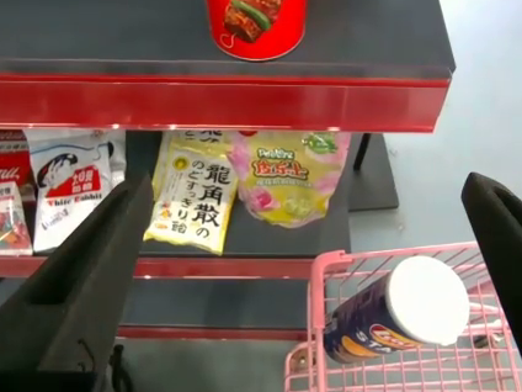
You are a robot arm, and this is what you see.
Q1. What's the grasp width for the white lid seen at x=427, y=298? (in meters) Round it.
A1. about 0.06 meters

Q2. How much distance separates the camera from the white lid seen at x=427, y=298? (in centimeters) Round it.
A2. about 31 centimeters

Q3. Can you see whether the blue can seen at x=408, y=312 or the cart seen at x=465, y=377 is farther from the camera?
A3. the cart

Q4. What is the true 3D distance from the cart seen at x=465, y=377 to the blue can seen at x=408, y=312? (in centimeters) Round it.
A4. about 86 centimeters

